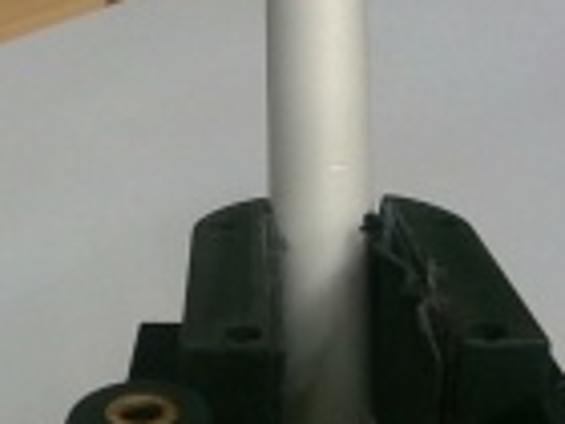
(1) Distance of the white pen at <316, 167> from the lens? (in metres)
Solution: About 0.091 metres from the camera.
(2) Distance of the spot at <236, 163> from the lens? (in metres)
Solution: About 0.305 metres from the camera.
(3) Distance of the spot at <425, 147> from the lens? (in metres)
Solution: About 0.325 metres from the camera.
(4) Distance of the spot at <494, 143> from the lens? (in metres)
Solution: About 0.333 metres from the camera.
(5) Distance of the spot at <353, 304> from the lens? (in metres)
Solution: About 0.095 metres from the camera.
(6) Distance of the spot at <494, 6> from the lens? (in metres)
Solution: About 0.406 metres from the camera.
